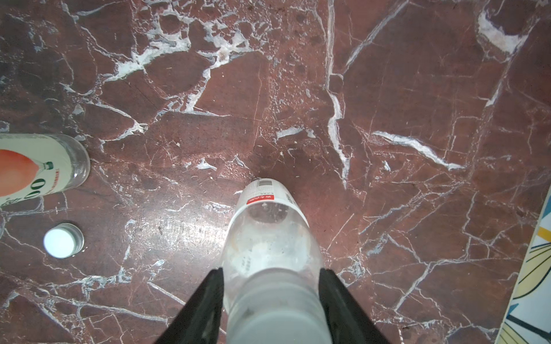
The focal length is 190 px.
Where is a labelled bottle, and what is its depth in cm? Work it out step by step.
Position in the image: (44, 162)
Edge pixels: (45, 134), (45, 194)
Apparent size = 194 - 134 = 60 px
Physical size ~ 6.0 cm
Distance = focal length * physical size / apparent size = 190 * 6.0 / 60 = 19.0 cm
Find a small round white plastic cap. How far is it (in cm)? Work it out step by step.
Position in the image: (60, 242)
Edge pixels: (55, 257), (63, 229)
Apparent size = sqrt((63 - 55)**2 + (257 - 229)**2) = 29 px
Physical size ~ 3.8 cm
Distance = focal length * physical size / apparent size = 190 * 3.8 / 29 = 24.9 cm
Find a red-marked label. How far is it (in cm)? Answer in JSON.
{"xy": [263, 197], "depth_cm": 16.5}
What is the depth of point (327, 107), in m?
0.24
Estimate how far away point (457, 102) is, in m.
0.24
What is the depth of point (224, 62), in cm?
23.2
